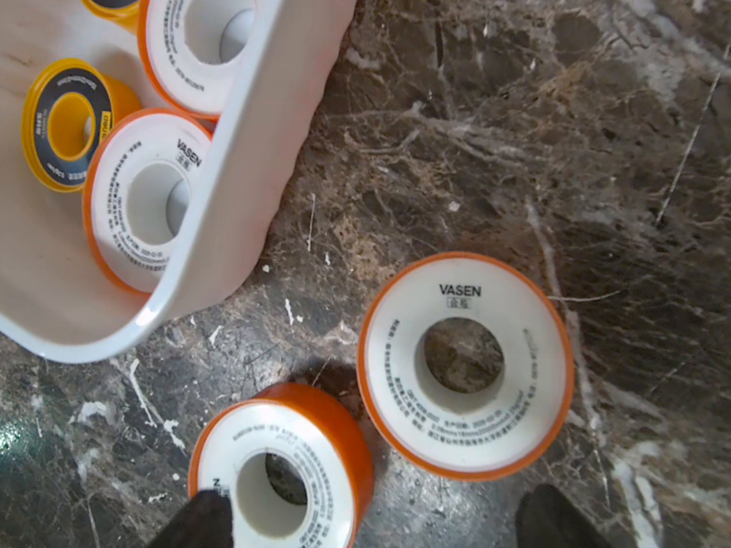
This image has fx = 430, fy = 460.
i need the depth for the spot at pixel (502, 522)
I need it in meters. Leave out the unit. 0.169
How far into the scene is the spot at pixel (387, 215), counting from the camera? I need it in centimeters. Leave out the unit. 17.7
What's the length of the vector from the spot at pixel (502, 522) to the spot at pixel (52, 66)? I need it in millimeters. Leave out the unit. 267
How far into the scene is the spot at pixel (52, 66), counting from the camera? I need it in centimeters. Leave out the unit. 20.0
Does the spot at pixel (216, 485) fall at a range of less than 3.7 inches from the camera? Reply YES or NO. NO.
